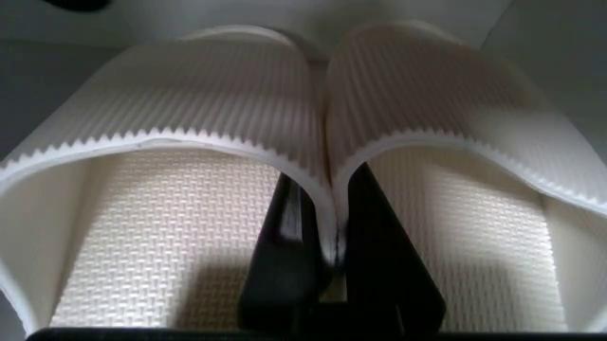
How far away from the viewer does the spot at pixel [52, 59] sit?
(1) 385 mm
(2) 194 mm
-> 2
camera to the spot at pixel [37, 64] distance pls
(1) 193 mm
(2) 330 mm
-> 1
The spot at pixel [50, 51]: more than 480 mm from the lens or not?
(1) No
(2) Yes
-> 1
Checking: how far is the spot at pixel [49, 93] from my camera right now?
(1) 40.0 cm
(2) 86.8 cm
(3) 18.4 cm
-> 3
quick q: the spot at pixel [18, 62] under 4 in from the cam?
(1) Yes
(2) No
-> 2
